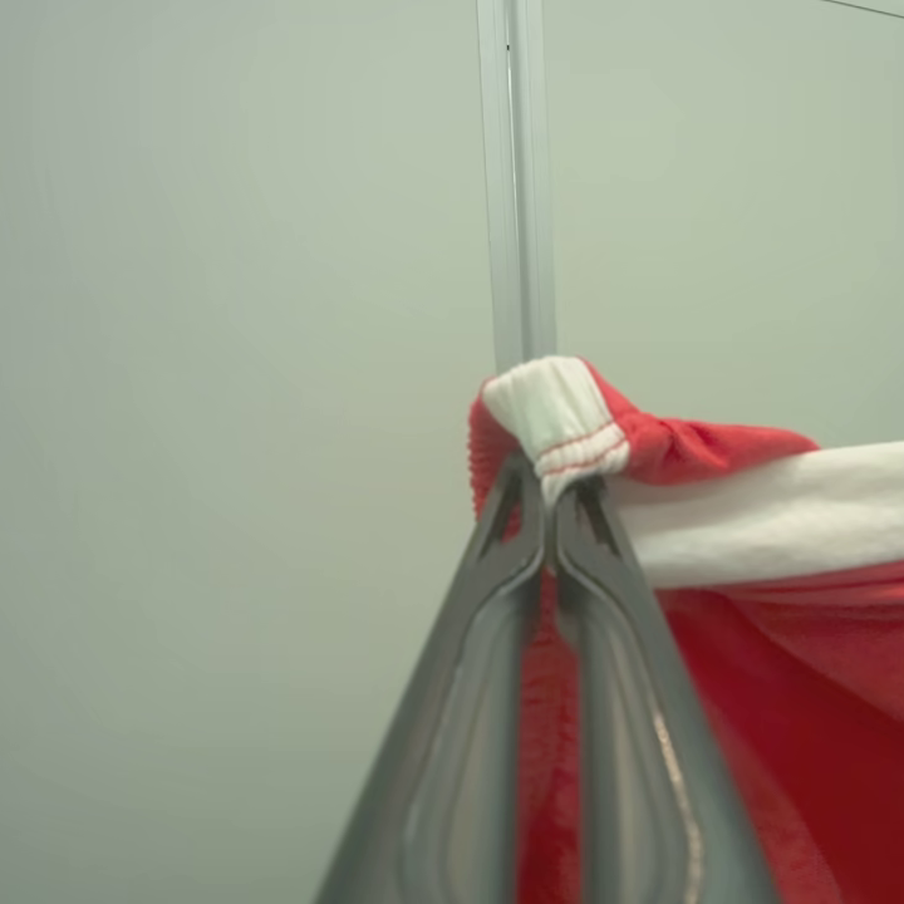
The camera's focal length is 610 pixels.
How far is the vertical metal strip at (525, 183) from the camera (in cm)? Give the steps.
Physical span ≈ 6.8 cm
Edges: (488, 185), (549, 182)
Span in pixels = √((549 - 488)² + (185 - 182)²) = 61 px
Depth = focal length × physical span / span in pixels = 610 × 6.8 / 61 = 68.0 cm
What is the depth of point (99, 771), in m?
0.538
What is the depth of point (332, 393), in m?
0.595
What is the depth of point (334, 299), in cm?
59.5
